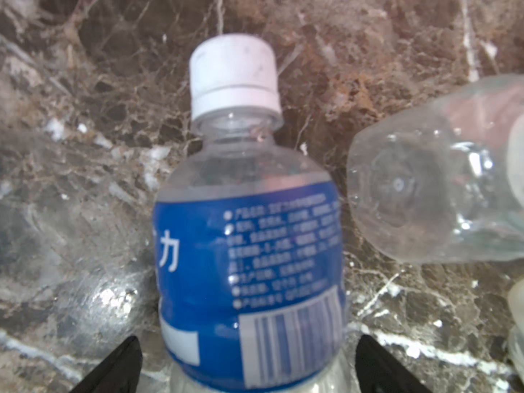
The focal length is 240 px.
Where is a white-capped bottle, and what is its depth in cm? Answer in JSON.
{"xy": [249, 237], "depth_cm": 5.8}
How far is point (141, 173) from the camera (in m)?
0.113
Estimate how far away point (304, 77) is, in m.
0.124
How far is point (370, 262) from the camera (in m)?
0.130
